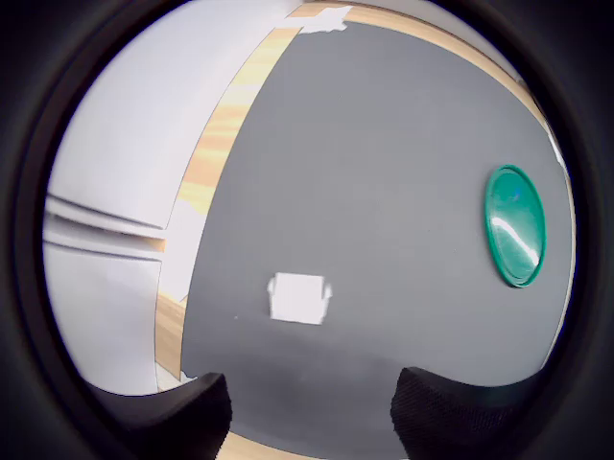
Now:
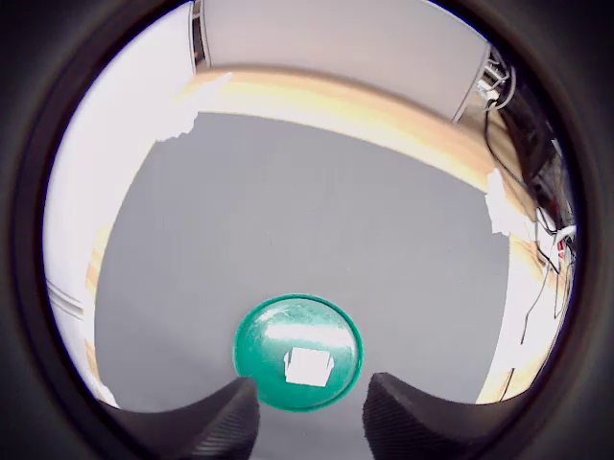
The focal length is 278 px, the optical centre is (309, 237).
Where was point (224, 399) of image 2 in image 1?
on the gripper
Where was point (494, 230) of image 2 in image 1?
[558, 160]
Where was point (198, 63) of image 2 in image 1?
out of view
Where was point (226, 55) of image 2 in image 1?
out of view
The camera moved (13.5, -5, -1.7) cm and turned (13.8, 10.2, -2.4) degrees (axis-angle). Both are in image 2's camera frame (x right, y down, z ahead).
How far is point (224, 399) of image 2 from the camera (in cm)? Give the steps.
In image 1: it moves with the camera, so can't triangulate
Estimated depth ≈ 5.7 cm
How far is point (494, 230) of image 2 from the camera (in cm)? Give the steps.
In image 1: (558, 160)
Lens distortion: too large to triangulate
Estimated depth ≈ 20.2 cm
